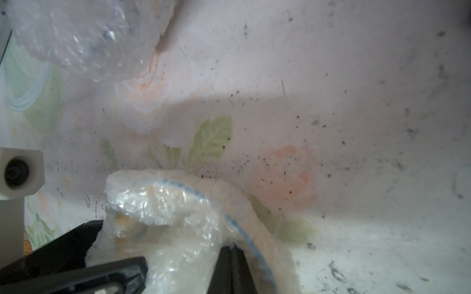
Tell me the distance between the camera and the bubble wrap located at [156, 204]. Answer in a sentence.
Measured from the camera, the bubble wrap located at [156, 204] is 110 mm away.
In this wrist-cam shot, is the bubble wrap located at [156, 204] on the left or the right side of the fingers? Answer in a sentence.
The side of the gripper that the bubble wrap located at [156, 204] is on is the left.
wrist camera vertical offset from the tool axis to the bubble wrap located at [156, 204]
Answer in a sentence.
The up/down offset of the bubble wrap located at [156, 204] from the tool axis, in the tool frame, is 9 mm up.
